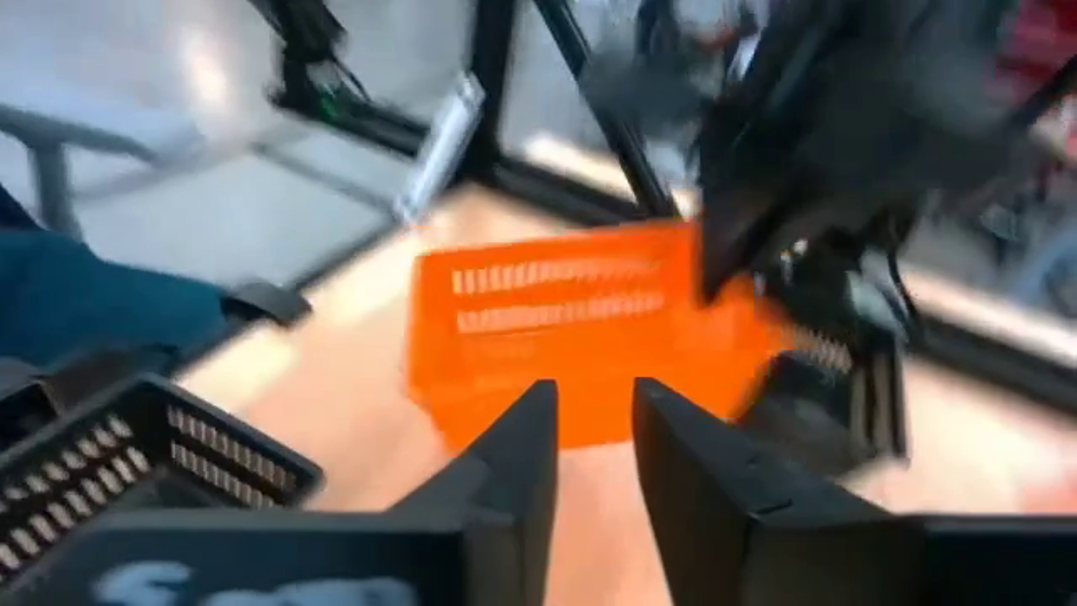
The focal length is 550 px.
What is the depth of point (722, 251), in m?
0.240
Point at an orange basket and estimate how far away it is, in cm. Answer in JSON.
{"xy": [569, 308], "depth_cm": 27.3}
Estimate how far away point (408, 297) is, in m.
0.411
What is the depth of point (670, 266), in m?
0.270
